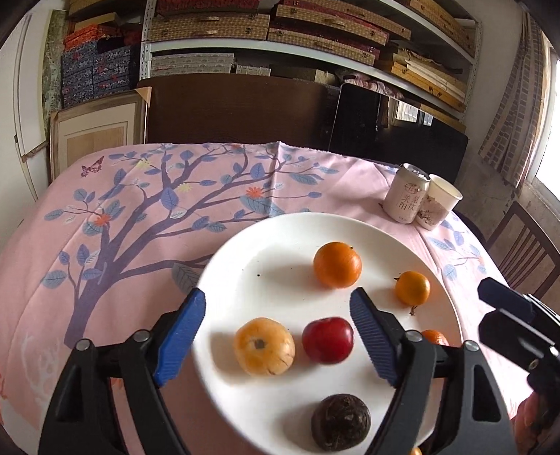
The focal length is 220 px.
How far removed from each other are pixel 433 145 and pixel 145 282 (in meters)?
1.411

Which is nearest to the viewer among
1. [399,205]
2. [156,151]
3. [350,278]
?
[350,278]

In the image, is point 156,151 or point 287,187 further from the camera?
point 156,151

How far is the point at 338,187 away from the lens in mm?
387

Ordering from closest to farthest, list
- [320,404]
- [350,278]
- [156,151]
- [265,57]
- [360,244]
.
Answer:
[320,404]
[350,278]
[360,244]
[156,151]
[265,57]

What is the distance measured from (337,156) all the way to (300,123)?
22.44 inches

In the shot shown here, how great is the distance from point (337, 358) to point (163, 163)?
0.394m

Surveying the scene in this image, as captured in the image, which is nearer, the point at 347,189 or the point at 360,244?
the point at 360,244

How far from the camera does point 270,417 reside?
111 millimetres

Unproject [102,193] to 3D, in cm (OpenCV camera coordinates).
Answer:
(-28.4, -5.7, 27.3)

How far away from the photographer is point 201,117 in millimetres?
876

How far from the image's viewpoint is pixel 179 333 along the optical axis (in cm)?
7.7

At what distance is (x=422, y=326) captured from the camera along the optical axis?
0.185 metres

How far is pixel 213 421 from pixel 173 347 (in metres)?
0.099

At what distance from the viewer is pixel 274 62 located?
36.05 inches

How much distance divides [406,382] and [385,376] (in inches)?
0.71

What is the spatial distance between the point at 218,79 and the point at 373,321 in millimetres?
1042

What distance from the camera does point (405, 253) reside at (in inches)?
9.38

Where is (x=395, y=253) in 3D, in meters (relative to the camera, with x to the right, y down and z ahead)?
(0.139, 0.030, 0.243)

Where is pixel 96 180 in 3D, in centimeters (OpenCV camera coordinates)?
(-33.0, -8.8, 29.6)

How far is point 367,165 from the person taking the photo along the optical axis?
0.497 m

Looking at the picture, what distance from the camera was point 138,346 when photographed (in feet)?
0.197

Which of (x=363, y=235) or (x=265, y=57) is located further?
(x=265, y=57)
